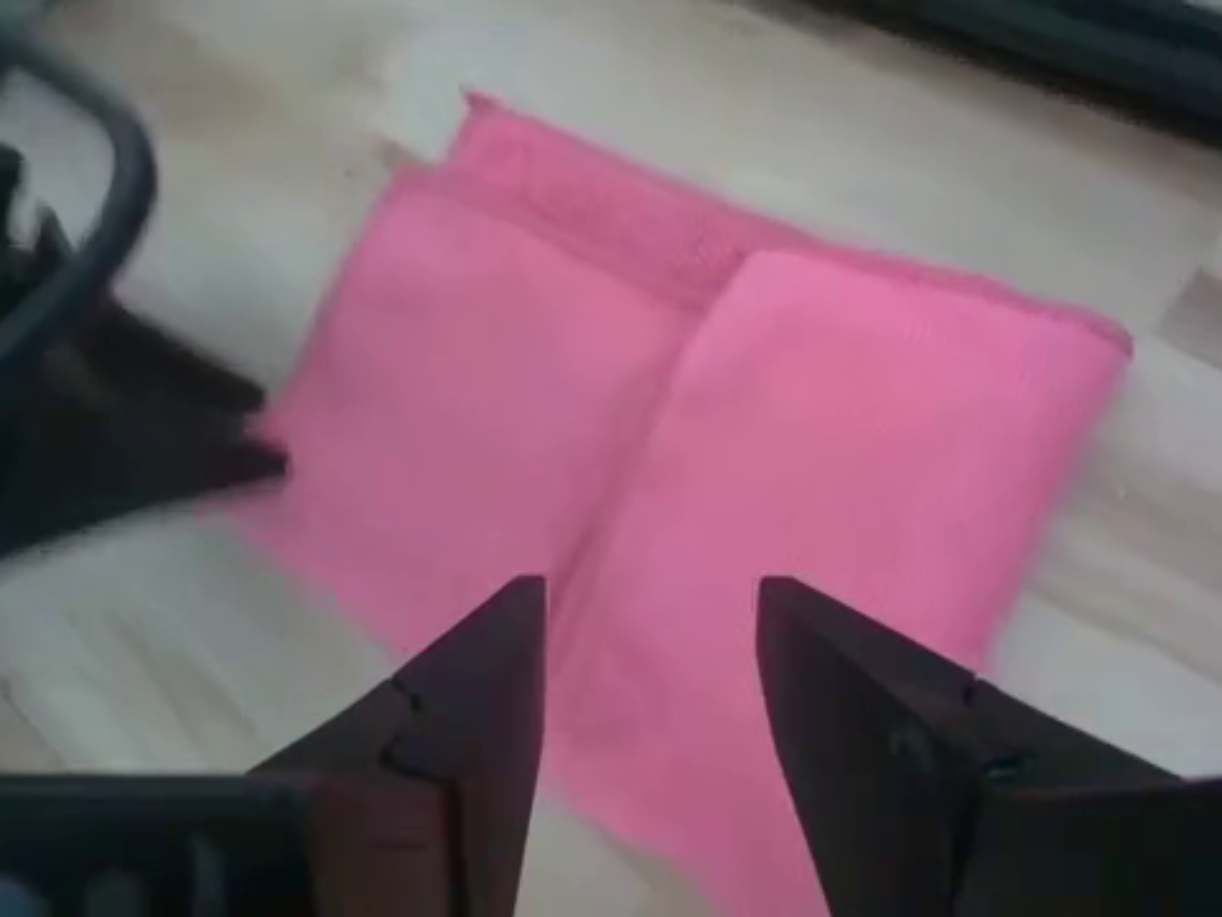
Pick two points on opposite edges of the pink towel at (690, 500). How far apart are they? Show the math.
Real span ≈ 21.7 cm
Endpoints: (324, 314), (984, 650)
Apparent span = √((984 - 324)² + (650 - 314)²) = 741 px
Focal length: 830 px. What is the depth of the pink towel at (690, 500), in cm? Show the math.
Depth = focal length × real span / apparent span = 830 × 21.7 / 741 = 24.3 cm
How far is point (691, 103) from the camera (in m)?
0.249
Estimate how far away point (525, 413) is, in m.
0.244
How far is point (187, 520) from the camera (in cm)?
27.3
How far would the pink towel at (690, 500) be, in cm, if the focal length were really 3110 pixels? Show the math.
Depth = focal length × real span / apparent span = 3110 × 21.7 / 741 = 91.1 cm
